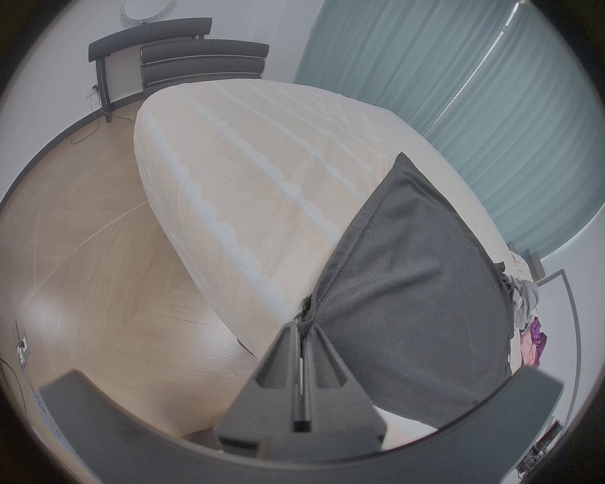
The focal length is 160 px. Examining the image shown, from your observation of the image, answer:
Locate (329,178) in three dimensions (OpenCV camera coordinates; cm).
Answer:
(3.2, -7.5, 18.5)

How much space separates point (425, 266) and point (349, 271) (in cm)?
11.0

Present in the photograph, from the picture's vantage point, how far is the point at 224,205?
0.129 metres

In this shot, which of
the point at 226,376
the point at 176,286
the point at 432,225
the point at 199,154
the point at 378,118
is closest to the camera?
the point at 199,154

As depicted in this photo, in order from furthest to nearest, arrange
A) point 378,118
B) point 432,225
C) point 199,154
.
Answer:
point 378,118 → point 432,225 → point 199,154

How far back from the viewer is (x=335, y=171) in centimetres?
19.7

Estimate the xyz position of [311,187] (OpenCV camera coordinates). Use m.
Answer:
(0.010, -0.057, 0.167)

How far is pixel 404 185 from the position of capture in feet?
0.771

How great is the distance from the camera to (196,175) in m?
0.134

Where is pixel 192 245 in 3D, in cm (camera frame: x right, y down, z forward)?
(-10.3, 0.3, 13.5)

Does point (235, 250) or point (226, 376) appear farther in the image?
point (226, 376)

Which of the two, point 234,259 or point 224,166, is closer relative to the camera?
point 234,259

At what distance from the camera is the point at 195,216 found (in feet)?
0.415

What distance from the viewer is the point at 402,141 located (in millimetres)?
456

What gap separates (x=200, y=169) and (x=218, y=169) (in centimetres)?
1.8

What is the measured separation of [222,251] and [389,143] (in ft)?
1.519

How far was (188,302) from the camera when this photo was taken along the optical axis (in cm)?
41.1

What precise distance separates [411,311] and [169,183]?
278 millimetres

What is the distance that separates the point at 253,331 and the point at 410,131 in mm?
1106

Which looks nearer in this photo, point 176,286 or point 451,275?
point 451,275

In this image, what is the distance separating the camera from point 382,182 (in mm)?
224

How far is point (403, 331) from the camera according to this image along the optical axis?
4.67 inches

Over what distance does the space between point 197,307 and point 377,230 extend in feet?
1.671
